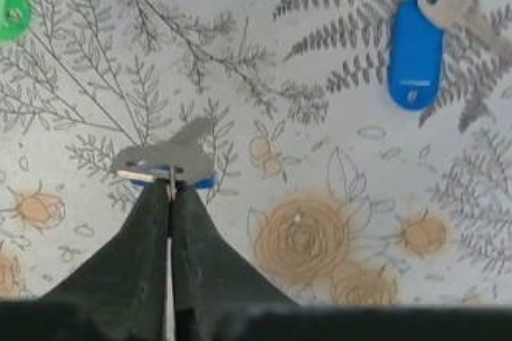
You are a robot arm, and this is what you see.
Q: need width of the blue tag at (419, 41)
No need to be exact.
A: about 2 centimeters
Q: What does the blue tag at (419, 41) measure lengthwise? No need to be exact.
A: about 4 centimeters
